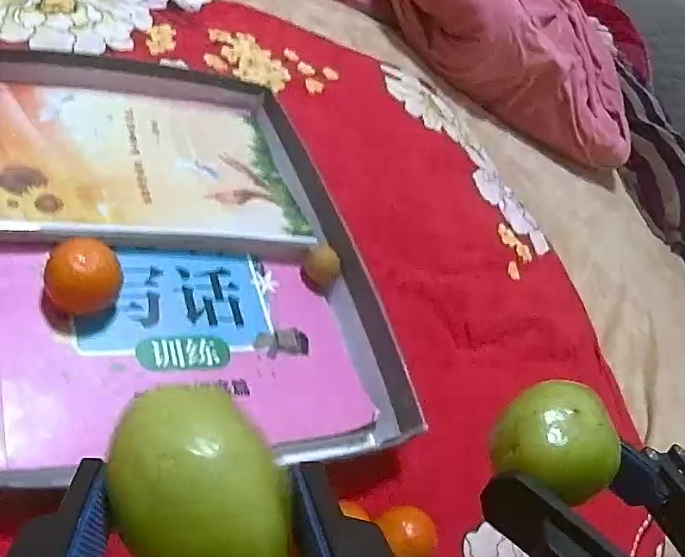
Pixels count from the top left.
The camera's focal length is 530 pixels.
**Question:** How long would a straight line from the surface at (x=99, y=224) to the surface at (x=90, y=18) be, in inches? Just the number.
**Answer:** 10.3

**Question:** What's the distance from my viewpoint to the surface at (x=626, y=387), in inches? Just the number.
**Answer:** 20.6

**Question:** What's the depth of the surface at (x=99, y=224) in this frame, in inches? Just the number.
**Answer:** 10.5

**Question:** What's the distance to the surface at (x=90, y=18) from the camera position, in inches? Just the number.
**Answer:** 15.7

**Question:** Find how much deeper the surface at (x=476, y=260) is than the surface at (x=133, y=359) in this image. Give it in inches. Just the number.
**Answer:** 8.9

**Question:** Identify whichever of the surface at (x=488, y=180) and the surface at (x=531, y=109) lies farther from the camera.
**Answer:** surface at (x=531, y=109)

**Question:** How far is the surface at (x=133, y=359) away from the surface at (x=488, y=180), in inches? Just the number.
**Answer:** 17.7

